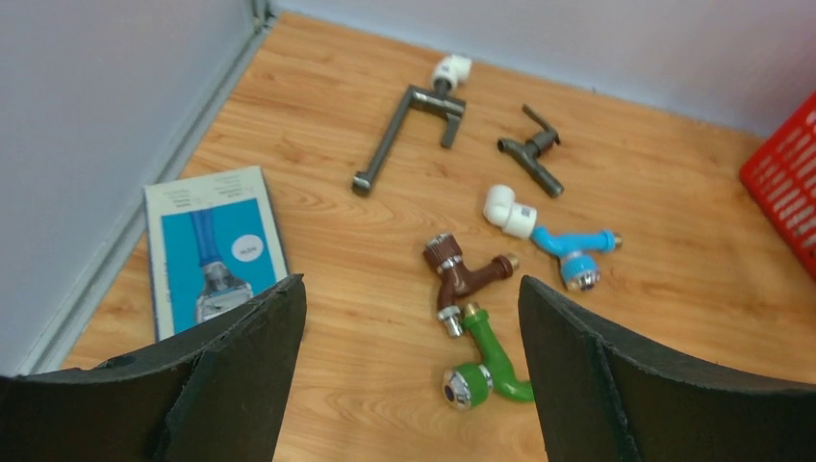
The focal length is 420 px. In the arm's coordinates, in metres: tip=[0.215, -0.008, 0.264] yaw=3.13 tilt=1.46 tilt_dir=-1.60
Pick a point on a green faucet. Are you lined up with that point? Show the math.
Green faucet: at (471, 379)
Spot straight below the gripper: (366, 412)
Offset right in the image ≈ 0.088 m
Offset up in the image ≈ 0.024 m
Image right, in the arm's axes = (cos(yaw), sin(yaw)) = (cos(3.13), sin(3.13)) = (-1.000, 0.012)
Image up, in the arm's axes = (-sin(yaw), cos(yaw)) = (-0.012, -1.000)
Move = offset right * image right + offset up * image up = 0.088 * (-1.000, 0.012) + 0.024 * (-0.012, -1.000) = (-0.088, -0.023) m
Goal = tip + move = (0.215, -0.008) + (-0.088, -0.023) = (0.127, -0.031) m
Distance to move = sqrt((-0.088)^2 + (-0.023)^2) = 0.091 m
Lined up (within 0.02 m)? 0.091 >= 0.02, so no
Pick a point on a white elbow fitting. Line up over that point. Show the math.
White elbow fitting: at (511, 216)
Spot straight below the gripper: (366, 412)
Offset right in the image ≈ 0.146 m
Offset up in the image ≈ 0.207 m
Image right, in the arm's axes = (cos(yaw), sin(yaw)) = (cos(3.13), sin(3.13)) = (-1.000, 0.012)
Image up, in the arm's axes = (-sin(yaw), cos(yaw)) = (-0.012, -1.000)
Move = offset right * image right + offset up * image up = 0.146 * (-1.000, 0.012) + 0.207 * (-0.012, -1.000) = (-0.148, -0.205) m
Goal = tip + move = (0.215, -0.008) + (-0.148, -0.205) = (0.067, -0.213) m
Distance to move = sqrt((-0.148)^2 + (-0.205)^2) = 0.253 m
Lined up already (within 0.02 m)? 0.253 >= 0.02, so no
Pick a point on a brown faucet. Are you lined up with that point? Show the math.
Brown faucet: at (463, 281)
Spot straight below the gripper: (366, 412)
Offset right in the image ≈ 0.089 m
Offset up in the image ≈ 0.125 m
Image right, in the arm's axes = (cos(yaw), sin(yaw)) = (cos(3.13), sin(3.13)) = (-1.000, 0.012)
Image up, in the arm's axes = (-sin(yaw), cos(yaw)) = (-0.012, -1.000)
Move = offset right * image right + offset up * image up = 0.089 * (-1.000, 0.012) + 0.125 * (-0.012, -1.000) = (-0.090, -0.124) m
Goal = tip + move = (0.215, -0.008) + (-0.090, -0.124) = (0.125, -0.132) m
Distance to move = sqrt((-0.090)^2 + (-0.124)^2) = 0.153 m
Lined up (within 0.02 m)? 0.153 >= 0.02, so no
